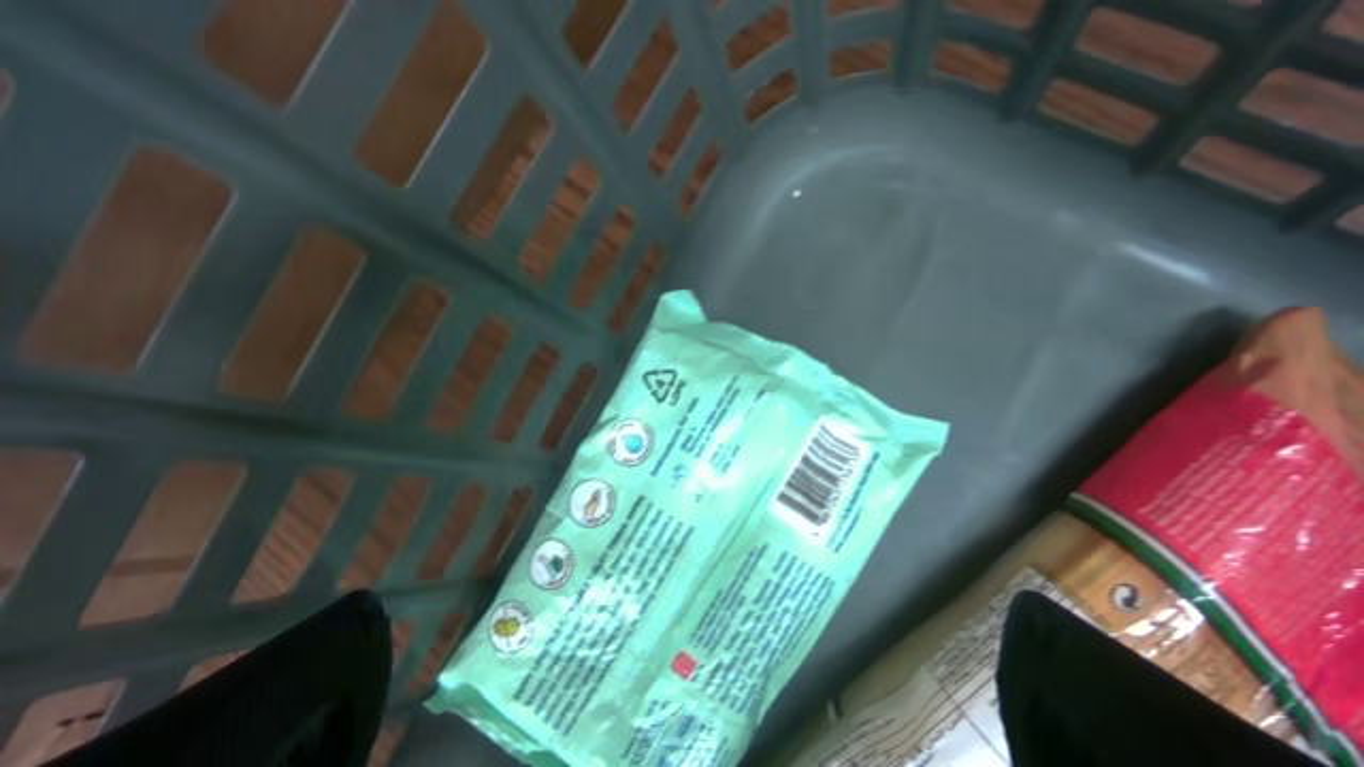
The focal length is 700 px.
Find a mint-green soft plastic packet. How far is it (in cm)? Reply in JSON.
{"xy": [747, 469], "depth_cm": 17.7}
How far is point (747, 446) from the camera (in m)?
0.178
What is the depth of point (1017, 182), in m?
0.186
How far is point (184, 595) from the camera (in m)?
0.103
